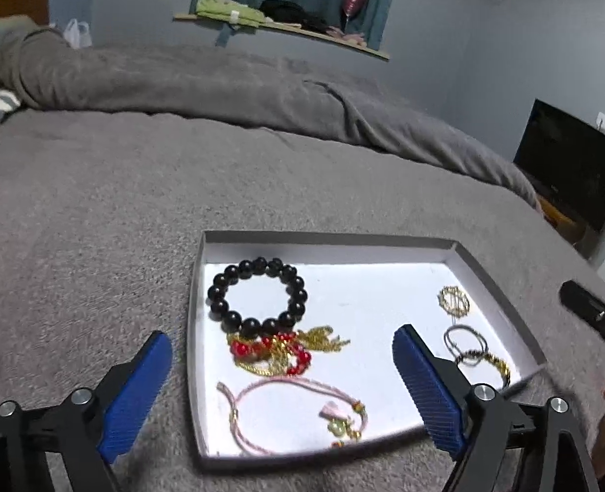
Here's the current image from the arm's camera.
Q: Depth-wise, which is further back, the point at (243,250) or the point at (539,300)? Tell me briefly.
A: The point at (539,300) is deeper.
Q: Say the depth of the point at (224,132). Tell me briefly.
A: Depth: 22.6 in.
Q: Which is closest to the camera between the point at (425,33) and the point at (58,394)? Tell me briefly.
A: That's the point at (58,394).
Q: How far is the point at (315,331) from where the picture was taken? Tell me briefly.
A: Approximately 9.2 in.
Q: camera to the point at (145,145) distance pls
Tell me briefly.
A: Looks like 17.8 in.
